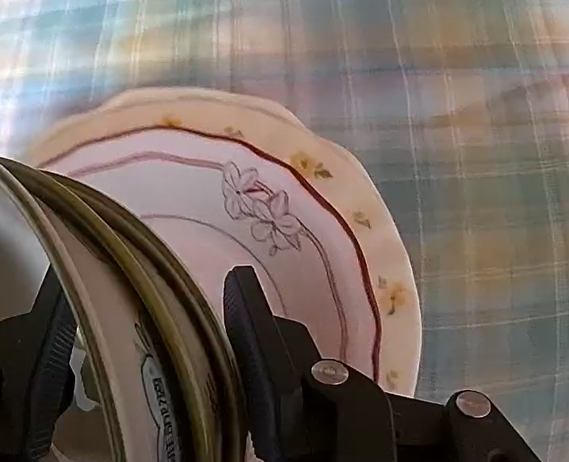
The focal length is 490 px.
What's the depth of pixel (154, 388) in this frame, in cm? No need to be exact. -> 8 cm
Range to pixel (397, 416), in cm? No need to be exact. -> 8 cm
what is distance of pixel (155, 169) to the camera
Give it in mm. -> 202 mm
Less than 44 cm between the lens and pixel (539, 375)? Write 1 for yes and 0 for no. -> 1
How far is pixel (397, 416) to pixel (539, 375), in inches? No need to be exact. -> 7 in
